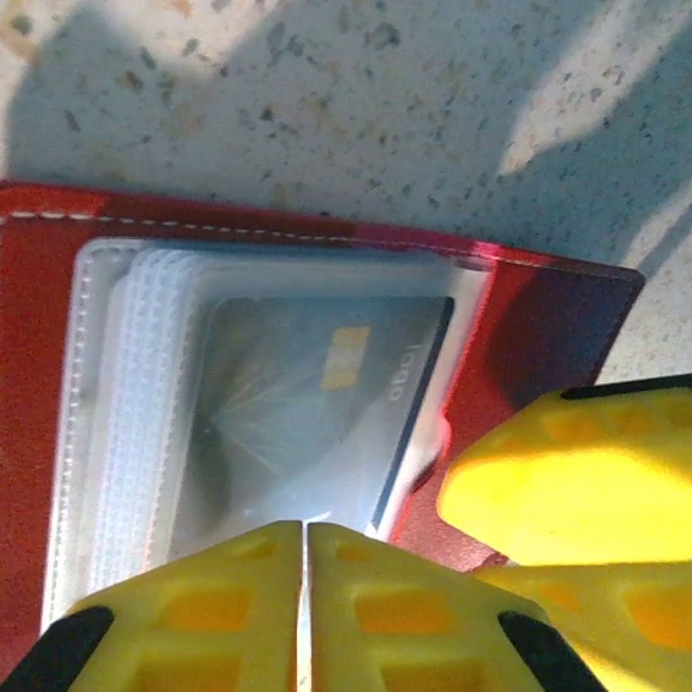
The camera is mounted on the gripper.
Which side of the red wallet seen at x=10, y=434, right or left from the camera's view, can a gripper come in from sideways with no risk of bumping the dark card seen at x=312, y=411?
Answer:
left
Project the centers of the dark card seen at x=312, y=411 and the red wallet seen at x=10, y=434 onto the image's horizontal axis. Which end of the resulting interval, left or right, comes from the dark card seen at x=312, y=411?
Answer:
right
